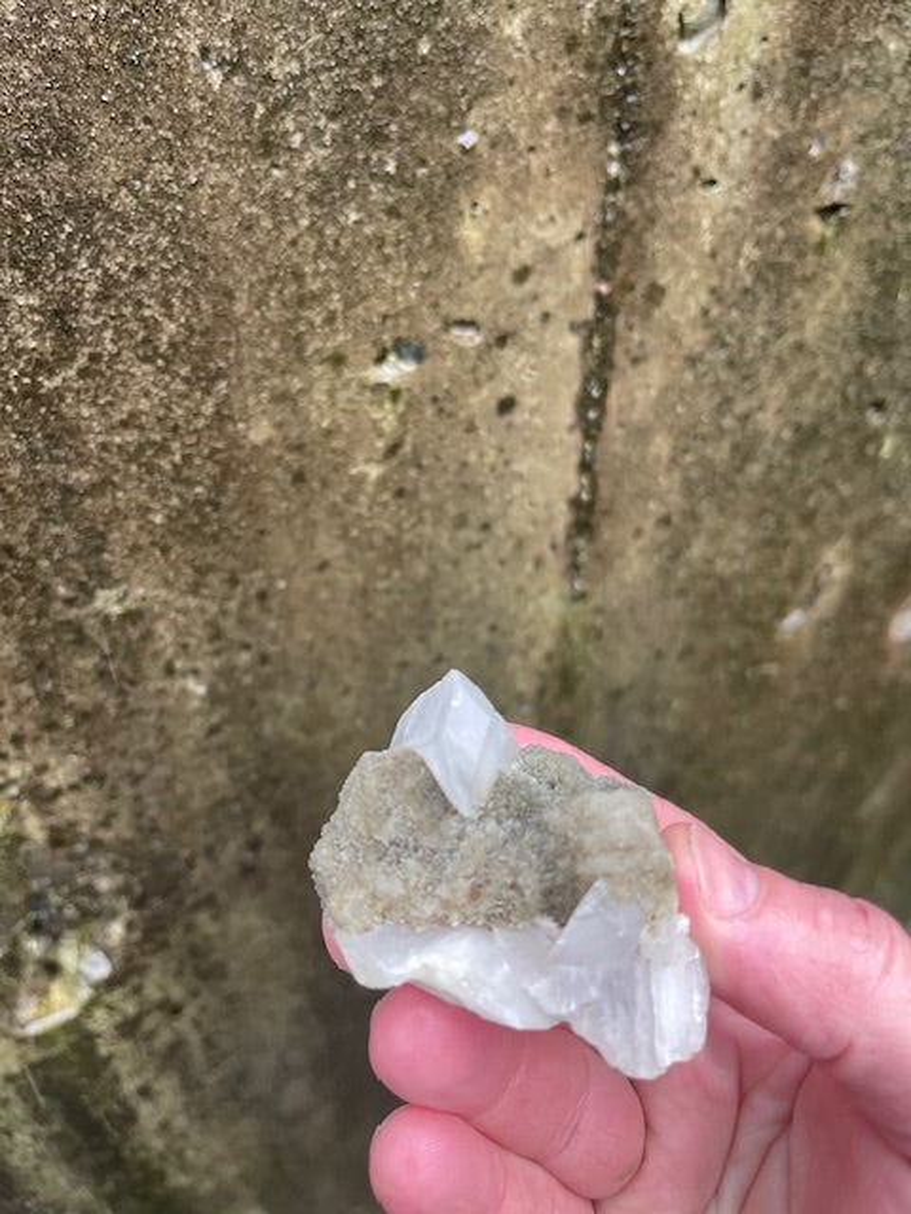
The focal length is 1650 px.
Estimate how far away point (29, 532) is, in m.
0.255
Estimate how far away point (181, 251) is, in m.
0.246
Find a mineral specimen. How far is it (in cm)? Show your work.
Pixel: (513, 884)
Edge pixels: (353, 771), (703, 1029)
Apparent size = sqrt((703 - 353)**2 + (1029 - 771)**2) = 435 px
Real size ~ 5.8 cm
Distance from the camera = focal length * real size / apparent size = 1650 * 5.8 / 435 = 22.0 cm
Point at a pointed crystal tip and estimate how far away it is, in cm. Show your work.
Pixel: (458, 740)
Edge pixels: (431, 687), (486, 797)
Apparent size = sqrt((486 - 431)**2 + (797 - 687)**2) = 123 px
Real size ~ 1.7 cm
Distance from the camera = focal length * real size / apparent size = 1650 * 1.7 / 123 = 22.8 cm
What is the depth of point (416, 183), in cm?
25.7
